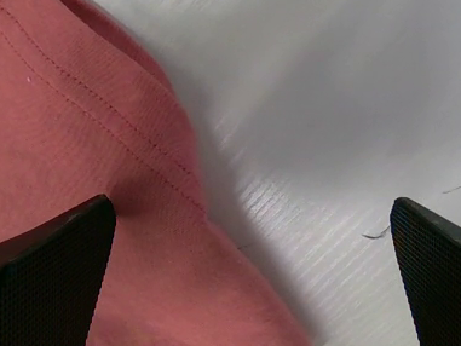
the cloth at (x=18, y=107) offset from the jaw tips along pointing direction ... 2.5 cm
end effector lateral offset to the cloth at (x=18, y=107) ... 7.5 cm to the left
